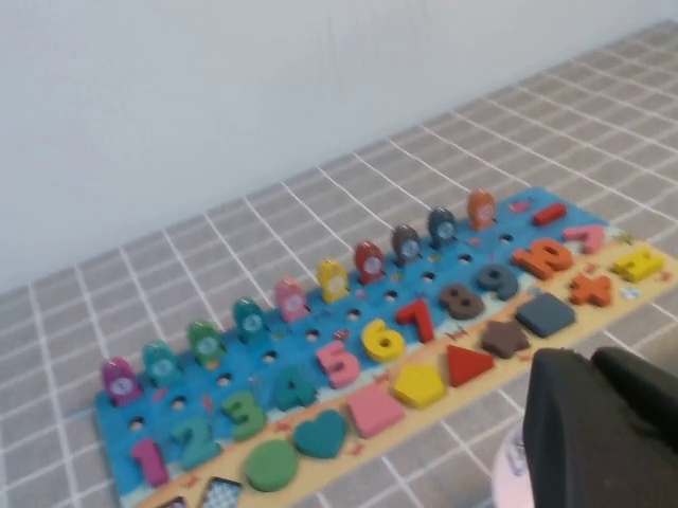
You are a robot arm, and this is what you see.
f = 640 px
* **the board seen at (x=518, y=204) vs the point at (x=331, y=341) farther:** board seen at (x=518, y=204)
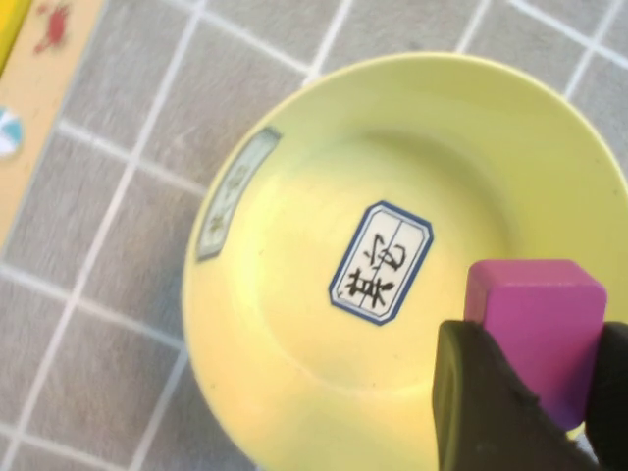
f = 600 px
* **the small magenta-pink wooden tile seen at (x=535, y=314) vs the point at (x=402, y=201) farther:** point at (x=402, y=201)
